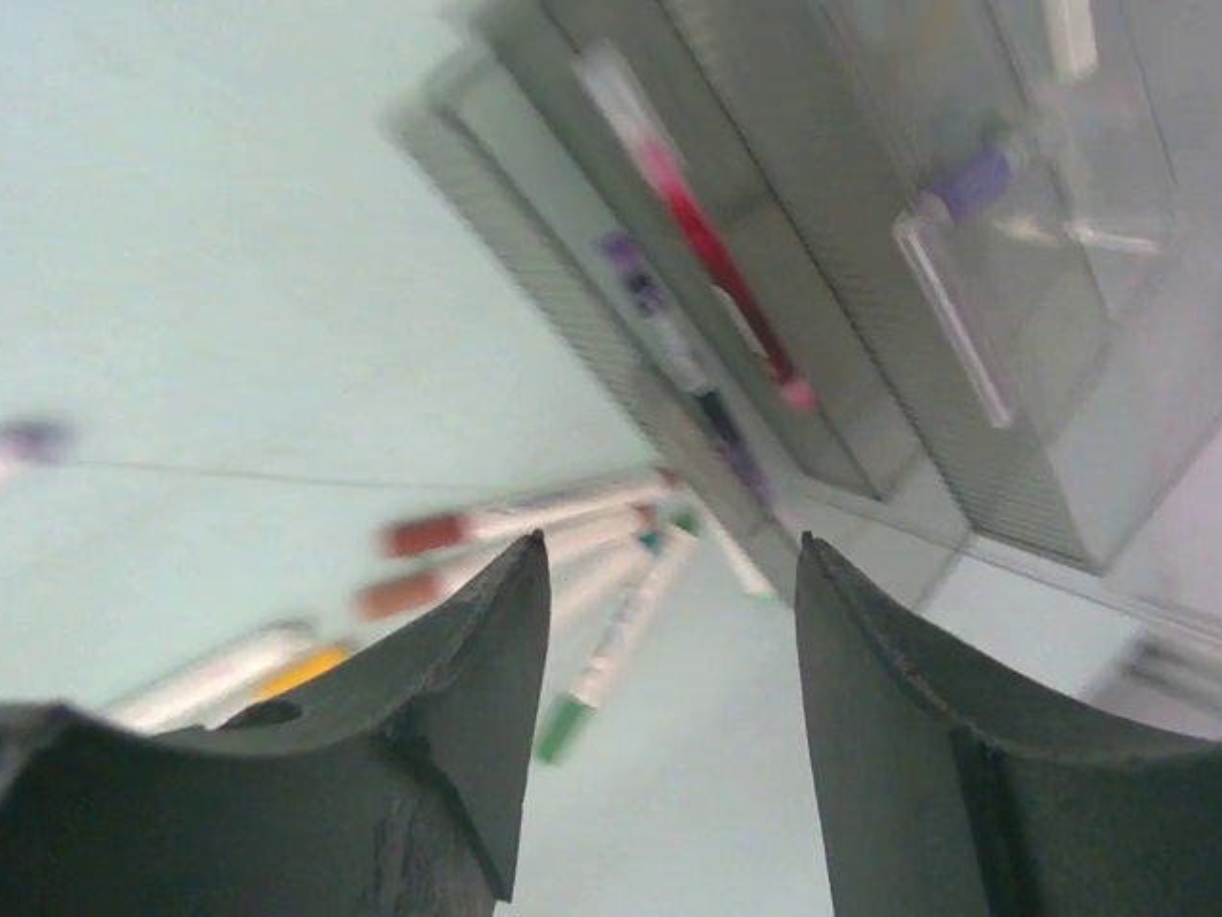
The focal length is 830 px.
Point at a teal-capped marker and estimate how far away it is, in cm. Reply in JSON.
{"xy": [575, 707], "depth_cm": 35.3}
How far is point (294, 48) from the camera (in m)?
0.25
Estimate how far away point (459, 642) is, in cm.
9.4
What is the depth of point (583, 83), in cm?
23.8
